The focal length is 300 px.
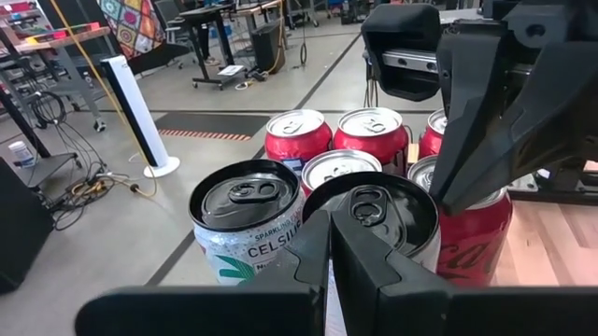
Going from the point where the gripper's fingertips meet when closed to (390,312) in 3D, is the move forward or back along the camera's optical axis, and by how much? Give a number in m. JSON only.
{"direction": "back", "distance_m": 0.057}

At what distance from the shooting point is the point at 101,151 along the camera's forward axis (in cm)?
295.6

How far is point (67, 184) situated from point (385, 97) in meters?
2.97

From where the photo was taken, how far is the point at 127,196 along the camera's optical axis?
2.26m

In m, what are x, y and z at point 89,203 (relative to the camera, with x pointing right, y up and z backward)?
(-1.601, -0.249, -2.258)

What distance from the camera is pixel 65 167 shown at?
2.73 metres

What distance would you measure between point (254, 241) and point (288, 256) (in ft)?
0.20

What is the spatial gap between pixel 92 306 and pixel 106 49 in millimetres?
4083

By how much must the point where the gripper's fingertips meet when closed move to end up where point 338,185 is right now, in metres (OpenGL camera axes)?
(0.007, 0.012, -0.030)

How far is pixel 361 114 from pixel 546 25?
0.507 feet

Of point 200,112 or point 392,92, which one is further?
point 200,112

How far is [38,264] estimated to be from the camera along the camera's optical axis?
1795mm

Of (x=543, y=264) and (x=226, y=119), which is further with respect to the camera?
(x=226, y=119)

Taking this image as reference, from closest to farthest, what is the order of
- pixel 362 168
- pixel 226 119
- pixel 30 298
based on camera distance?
pixel 362 168, pixel 30 298, pixel 226 119

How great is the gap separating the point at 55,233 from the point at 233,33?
3.72 metres

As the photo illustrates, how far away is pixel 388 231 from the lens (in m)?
0.11

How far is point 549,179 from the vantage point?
497 mm

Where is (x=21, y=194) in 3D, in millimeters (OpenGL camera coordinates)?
(-1762, -149, -1880)

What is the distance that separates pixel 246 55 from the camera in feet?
14.61

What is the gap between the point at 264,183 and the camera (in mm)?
150

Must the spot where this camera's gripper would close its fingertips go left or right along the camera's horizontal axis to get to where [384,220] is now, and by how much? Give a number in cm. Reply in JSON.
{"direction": "right", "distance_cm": 2.2}

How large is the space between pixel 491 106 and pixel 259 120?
2937 mm

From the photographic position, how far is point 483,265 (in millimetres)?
178

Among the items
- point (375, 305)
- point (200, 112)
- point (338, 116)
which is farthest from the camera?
point (200, 112)

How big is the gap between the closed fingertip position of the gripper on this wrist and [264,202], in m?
0.04

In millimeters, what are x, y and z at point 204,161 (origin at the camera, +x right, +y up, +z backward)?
(-804, 74, -2495)
